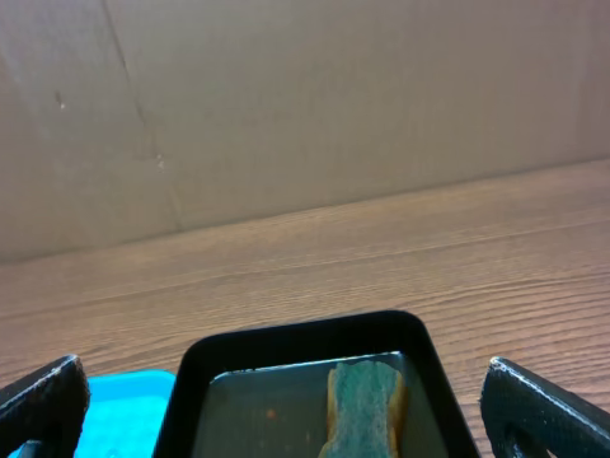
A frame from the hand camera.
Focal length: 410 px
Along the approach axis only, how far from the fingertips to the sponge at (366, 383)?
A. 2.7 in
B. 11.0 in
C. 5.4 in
C
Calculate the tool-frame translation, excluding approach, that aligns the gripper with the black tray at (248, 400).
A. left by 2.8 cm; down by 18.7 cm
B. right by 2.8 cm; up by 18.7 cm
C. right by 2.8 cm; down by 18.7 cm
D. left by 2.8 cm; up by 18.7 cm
A
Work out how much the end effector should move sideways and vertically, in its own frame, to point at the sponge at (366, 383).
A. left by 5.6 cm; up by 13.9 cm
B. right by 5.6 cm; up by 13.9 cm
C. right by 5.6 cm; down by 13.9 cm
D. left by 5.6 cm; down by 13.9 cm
C
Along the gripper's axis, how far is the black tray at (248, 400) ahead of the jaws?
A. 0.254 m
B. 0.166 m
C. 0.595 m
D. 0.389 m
B
